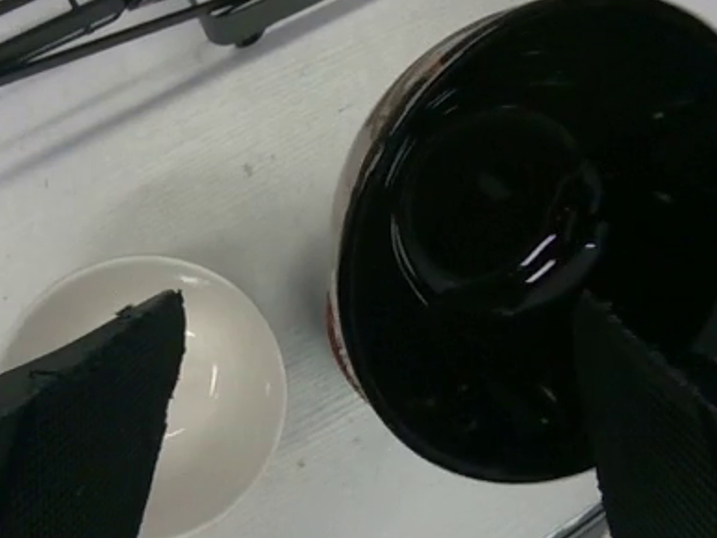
**The point at <180, 407> vs the point at <527, 268>: is the first one farther from the camera? Answer yes or no.**
yes

**what depth is the point at <258, 199> at
In cm, please. Answer in a sentence.**
It's roughly 39.2 cm from the lens.

**I want to know how far the point at <560, 381> is from the point at <180, 407>. In cm, please. Tell me briefly.**
Approximately 25.4 cm.

**At what distance from the camera does the point at <4, 509> appear in cm? Tell me briefly.**
Somewhere near 9.0 cm.

**need distance the point at <232, 221> to the point at <288, 80>
In cm, please. Tell me briefly.**
Just about 8.2 cm.

**Tell me the distance from the camera to the point at <560, 381>. In cm, please. Answer in a sentence.**
That's 18.3 cm.

